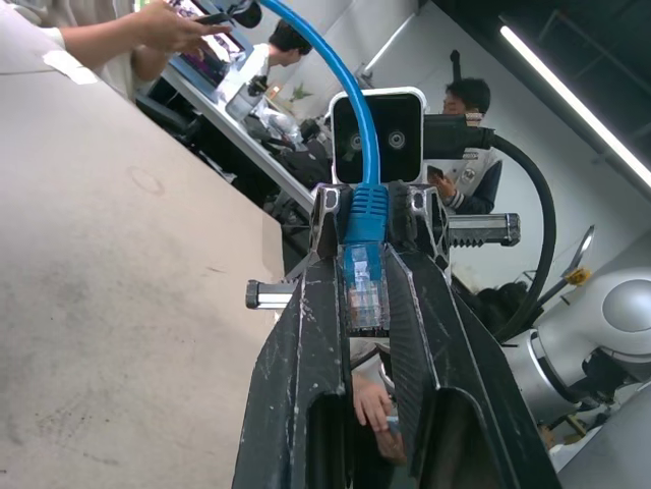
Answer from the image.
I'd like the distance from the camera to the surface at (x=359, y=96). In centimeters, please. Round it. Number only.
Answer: 12
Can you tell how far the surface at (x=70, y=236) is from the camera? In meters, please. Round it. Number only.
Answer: 0.30
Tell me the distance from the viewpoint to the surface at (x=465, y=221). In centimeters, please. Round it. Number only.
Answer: 16
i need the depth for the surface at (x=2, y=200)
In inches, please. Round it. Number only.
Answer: 11
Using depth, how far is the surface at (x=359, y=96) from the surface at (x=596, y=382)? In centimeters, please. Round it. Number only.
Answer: 28
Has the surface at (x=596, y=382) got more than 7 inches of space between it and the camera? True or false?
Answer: true
